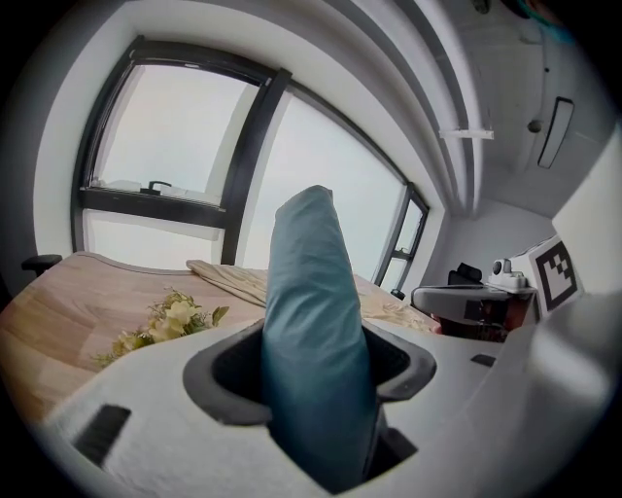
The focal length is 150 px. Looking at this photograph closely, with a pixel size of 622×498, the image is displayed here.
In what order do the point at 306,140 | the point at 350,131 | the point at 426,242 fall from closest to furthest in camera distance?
the point at 306,140 < the point at 350,131 < the point at 426,242

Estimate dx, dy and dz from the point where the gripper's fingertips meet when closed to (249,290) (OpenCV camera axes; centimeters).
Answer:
(-19.3, 7.4, 30.1)

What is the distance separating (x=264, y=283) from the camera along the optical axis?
470 mm

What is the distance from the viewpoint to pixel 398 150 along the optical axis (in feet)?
3.25

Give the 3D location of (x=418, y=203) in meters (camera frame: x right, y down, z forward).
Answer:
(1.492, -0.612, 1.734)

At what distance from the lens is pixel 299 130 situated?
0.78 m

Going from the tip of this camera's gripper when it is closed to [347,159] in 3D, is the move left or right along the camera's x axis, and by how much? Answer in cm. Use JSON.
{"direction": "right", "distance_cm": 27.4}

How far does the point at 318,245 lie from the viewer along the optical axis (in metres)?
0.10

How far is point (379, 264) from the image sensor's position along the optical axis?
1.72 metres

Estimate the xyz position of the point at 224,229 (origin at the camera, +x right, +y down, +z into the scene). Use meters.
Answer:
(-0.437, -0.094, 0.672)

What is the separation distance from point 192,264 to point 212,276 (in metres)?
0.09

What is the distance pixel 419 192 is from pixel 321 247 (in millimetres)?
2210

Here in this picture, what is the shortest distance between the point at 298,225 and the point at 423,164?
1.55 meters

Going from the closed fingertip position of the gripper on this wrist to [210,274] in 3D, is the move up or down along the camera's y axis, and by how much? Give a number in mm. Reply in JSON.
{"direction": "down", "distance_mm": 34}

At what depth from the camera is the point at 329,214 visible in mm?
122

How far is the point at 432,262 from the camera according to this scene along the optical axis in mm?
2155

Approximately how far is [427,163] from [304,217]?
1659 millimetres

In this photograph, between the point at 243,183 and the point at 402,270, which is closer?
the point at 243,183

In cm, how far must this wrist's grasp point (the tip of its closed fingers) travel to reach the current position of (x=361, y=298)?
53.8

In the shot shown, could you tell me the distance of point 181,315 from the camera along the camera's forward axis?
174 mm

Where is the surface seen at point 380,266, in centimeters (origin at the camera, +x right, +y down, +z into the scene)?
(85.6, 22.6, 170.6)

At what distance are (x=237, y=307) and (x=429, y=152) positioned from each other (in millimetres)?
1869

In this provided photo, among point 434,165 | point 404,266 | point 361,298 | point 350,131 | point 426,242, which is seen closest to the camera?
point 361,298

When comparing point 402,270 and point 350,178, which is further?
point 402,270

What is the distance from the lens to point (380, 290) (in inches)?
29.22

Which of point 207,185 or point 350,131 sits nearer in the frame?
point 207,185

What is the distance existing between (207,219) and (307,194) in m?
0.72
